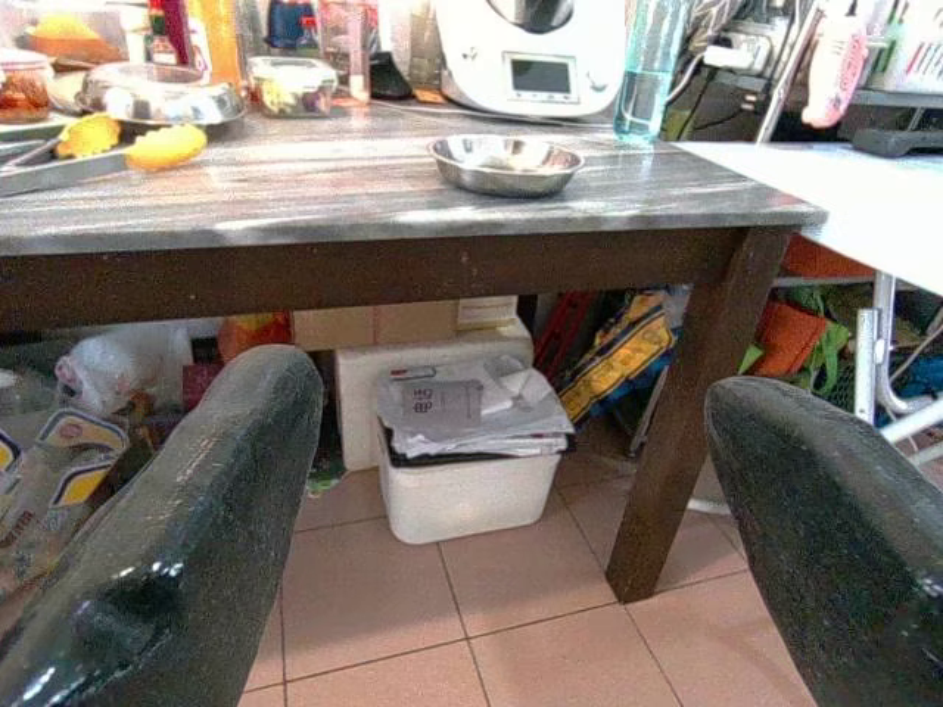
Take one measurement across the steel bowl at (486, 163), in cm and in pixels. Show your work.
Real size: about 13.1 cm
Opposite edges: (435, 158), (574, 173)
Size in pixels = sqrt((574 - 435)^2 + (173 - 158)^2) = 140 px
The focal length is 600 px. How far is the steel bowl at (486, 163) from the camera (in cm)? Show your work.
Depth = focal length * real size / size in pixels = 600 * 13.1 / 140 = 56.1 cm
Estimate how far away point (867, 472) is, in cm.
6.9
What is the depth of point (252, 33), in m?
0.940
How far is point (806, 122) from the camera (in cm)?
98.4
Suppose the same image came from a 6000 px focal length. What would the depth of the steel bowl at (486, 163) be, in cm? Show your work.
Depth = focal length * real size / size in pixels = 6000 * 13.1 / 140 = 561.4 cm
